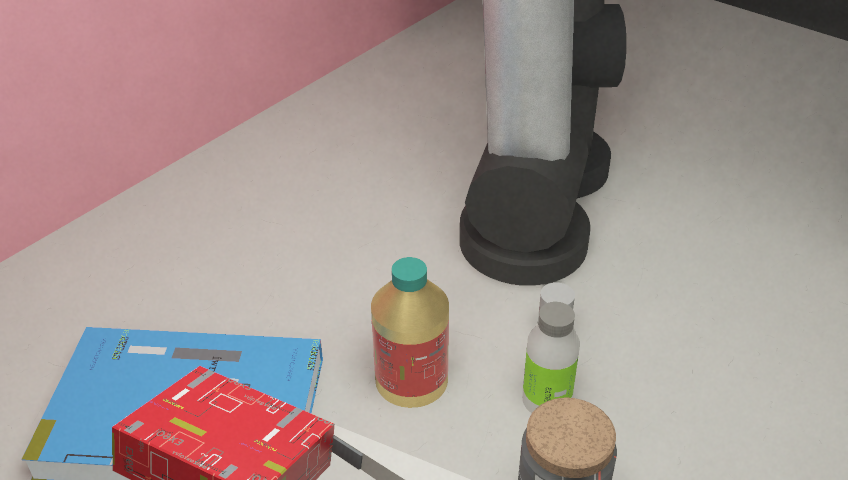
[INFO] the bottle near (410, 336) vs the jar near (568, 442) farther: The bottle
[INFO] the spot at pixel (207, 363) vs the box near (220, 435) farther: The spot at pixel (207, 363)
[INFO] the spot at pixel (609, 247) vs the spot at pixel (439, 366) farther: The spot at pixel (609, 247)
[INFO] the spot at pixel (571, 326) vs the spot at pixel (190, 164) farther: The spot at pixel (190, 164)
[INFO] the spot at pixel (140, 391) to the spot at pixel (190, 164) dist: 15in
[INFO] distance from the jar near (568, 442) to the bottle near (410, 336): 7in
